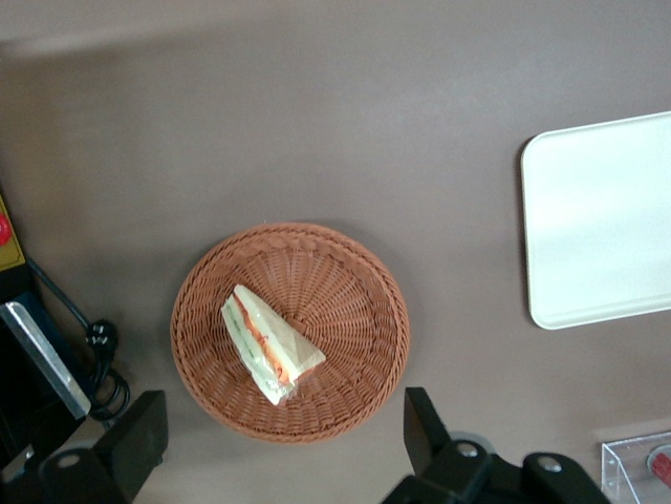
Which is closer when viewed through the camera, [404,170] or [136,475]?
[136,475]

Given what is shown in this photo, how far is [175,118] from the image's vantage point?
489mm

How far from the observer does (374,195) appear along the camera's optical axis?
20.49 inches

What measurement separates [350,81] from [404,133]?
0.296 feet

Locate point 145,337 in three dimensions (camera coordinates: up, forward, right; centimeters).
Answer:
(-10.8, 54.9, -26.2)

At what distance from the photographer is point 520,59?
1.609 ft

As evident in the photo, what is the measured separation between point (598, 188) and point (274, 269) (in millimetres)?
433

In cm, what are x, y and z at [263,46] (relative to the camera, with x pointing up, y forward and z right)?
(24.8, 47.6, -8.8)

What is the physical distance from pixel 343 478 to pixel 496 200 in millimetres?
464

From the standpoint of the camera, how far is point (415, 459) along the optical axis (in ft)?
0.430

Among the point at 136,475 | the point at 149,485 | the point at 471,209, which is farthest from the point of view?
the point at 149,485

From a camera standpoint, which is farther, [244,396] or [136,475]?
[244,396]

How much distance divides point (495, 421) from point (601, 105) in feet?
1.494

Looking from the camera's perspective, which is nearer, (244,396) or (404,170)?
(404,170)

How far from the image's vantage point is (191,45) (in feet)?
1.550

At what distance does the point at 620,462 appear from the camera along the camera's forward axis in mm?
626

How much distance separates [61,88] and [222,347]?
36.8 cm

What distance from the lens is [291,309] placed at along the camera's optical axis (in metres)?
0.528

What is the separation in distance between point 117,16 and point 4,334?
14.88 inches

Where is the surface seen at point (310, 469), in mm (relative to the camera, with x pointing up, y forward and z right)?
(-320, 610, -42)

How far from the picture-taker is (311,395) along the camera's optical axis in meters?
0.564

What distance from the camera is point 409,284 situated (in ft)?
1.803

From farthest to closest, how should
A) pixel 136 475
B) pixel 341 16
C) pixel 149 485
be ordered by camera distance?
pixel 149 485 > pixel 341 16 > pixel 136 475
